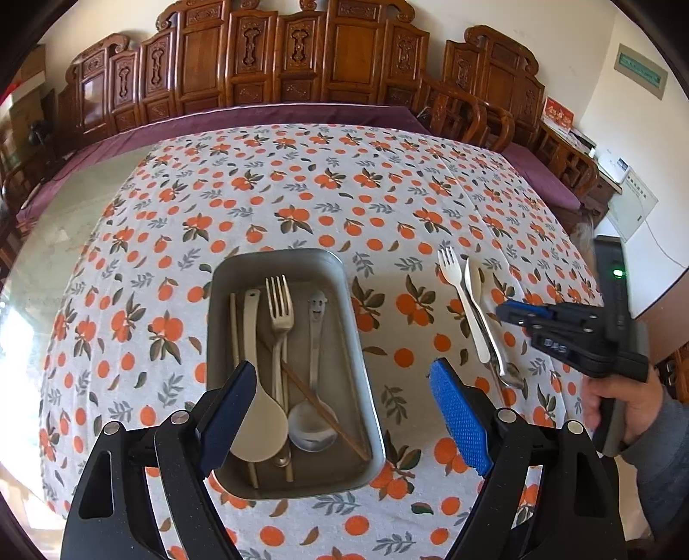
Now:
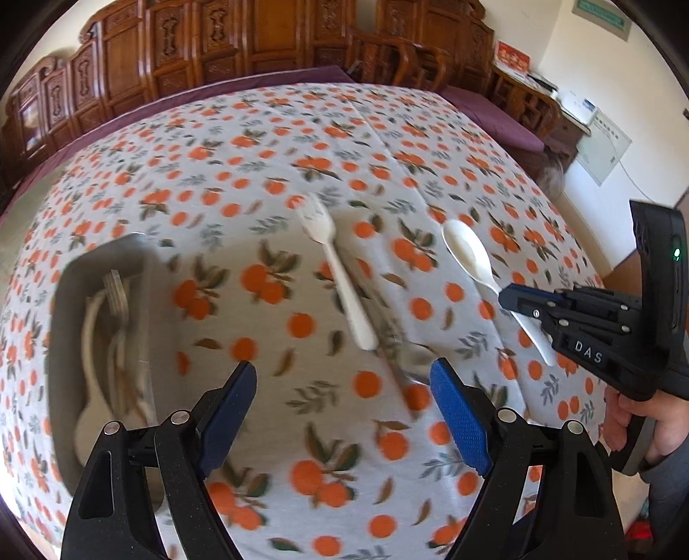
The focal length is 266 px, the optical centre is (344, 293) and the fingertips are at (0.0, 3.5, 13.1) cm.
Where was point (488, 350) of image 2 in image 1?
[546, 371]
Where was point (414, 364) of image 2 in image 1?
[508, 376]
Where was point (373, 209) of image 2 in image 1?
[477, 263]
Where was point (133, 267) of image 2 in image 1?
[298, 276]
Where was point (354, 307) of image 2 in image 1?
[478, 333]
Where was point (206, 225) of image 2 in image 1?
[355, 253]
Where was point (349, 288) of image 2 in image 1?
[475, 319]
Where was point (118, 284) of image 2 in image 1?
[285, 288]
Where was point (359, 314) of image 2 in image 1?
[481, 338]
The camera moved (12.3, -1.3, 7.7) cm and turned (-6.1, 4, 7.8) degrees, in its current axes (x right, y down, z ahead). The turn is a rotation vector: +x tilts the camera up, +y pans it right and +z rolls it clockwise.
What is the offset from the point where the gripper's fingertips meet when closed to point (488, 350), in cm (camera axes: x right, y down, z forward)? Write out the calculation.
Match in image 1: (546, 371)
Lens distortion: too large to triangulate
Estimated depth ≈ 20.6 cm
Right of the camera ≈ 12.8 cm
Down from the camera ≈ 5.1 cm
Offset = (right, down, depth) - fingertips = (12.8, 5.1, 20.6) - (0.0, 3.5, 13.1) = (12.8, 1.6, 7.5) cm
Between the fingers? no
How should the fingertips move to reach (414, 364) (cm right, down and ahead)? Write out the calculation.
Match in image 1: (508, 376)
Lens distortion: too large to triangulate
Estimated depth ≈ 19.5 cm
Right of the camera ≈ 5.5 cm
Down from the camera ≈ 5.5 cm
Offset = (right, down, depth) - fingertips = (5.5, 5.5, 19.5) - (0.0, 3.5, 13.1) = (5.5, 2.0, 6.4) cm
Between the fingers? no
